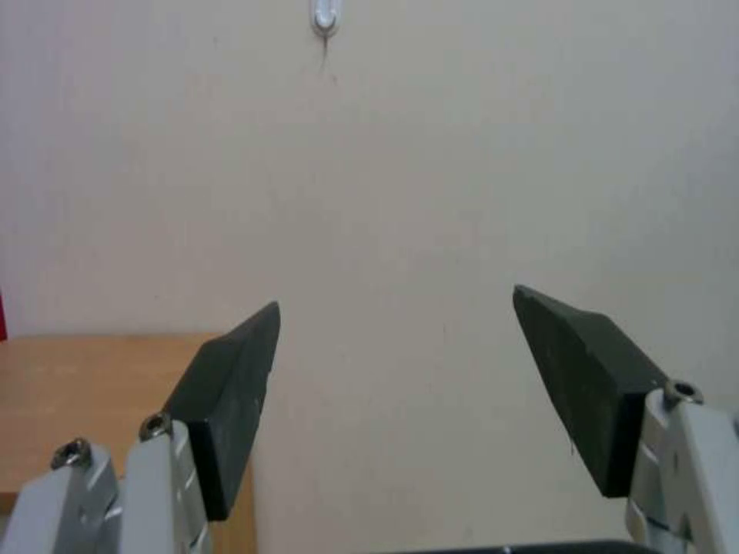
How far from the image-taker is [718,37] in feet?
1.977

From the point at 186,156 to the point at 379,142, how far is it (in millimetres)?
322

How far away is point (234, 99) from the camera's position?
2.007 feet

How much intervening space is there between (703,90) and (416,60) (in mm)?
477

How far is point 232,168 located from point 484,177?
1.390ft

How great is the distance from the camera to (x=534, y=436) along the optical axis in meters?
0.703

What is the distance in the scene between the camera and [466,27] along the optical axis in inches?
23.57

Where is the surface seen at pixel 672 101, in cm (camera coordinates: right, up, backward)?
(49.9, 22.1, -61.4)

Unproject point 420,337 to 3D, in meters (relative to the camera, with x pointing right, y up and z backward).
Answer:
(0.090, -0.078, -0.674)

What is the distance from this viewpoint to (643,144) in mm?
624

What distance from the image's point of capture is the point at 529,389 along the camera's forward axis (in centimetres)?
68.9

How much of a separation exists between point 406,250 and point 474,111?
20.5 centimetres

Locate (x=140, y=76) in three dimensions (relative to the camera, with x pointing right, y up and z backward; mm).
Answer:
(-374, 247, -604)

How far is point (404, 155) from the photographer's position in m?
0.628

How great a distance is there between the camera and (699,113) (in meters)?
0.619

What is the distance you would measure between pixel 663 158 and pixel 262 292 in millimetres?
707

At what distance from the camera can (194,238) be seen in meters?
0.643

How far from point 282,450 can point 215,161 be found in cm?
41.0
